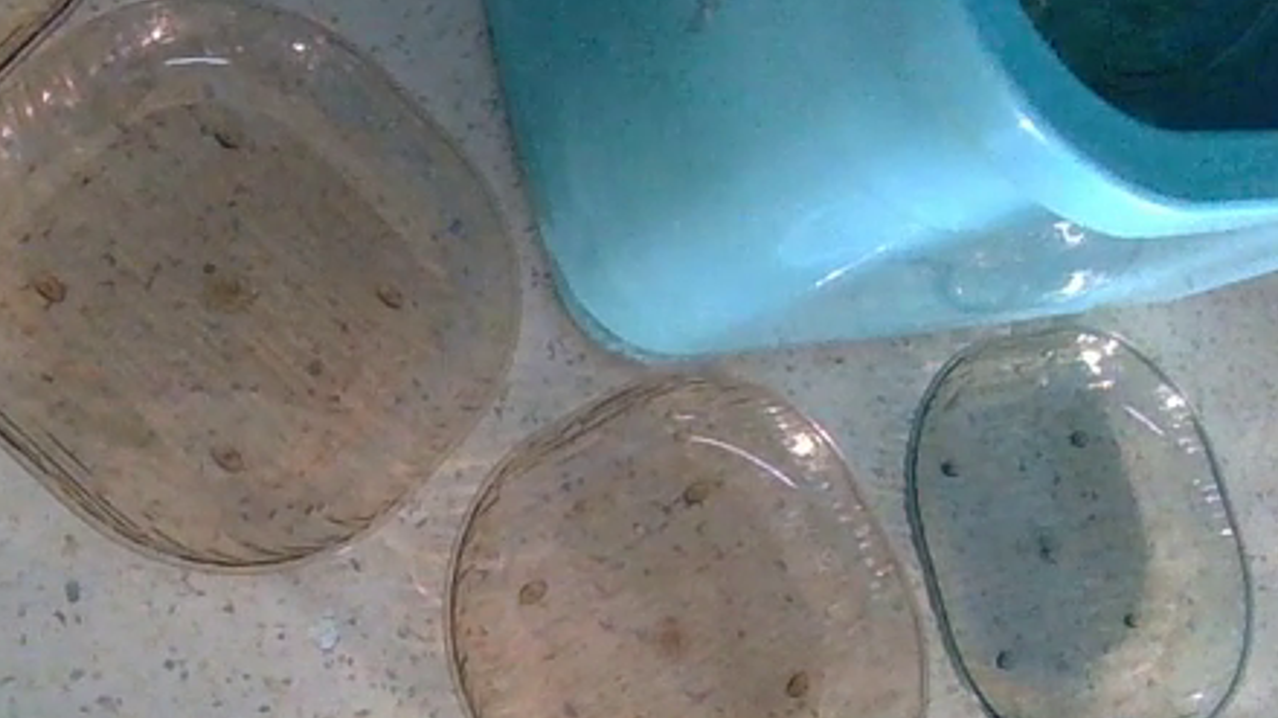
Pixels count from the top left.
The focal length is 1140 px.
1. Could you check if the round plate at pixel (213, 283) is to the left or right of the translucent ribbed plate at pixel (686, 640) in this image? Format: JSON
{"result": "left"}
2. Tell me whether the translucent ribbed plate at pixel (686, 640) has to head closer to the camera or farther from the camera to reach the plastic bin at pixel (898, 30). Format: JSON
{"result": "closer"}
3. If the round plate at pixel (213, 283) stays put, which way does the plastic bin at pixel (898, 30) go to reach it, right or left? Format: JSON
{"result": "left"}
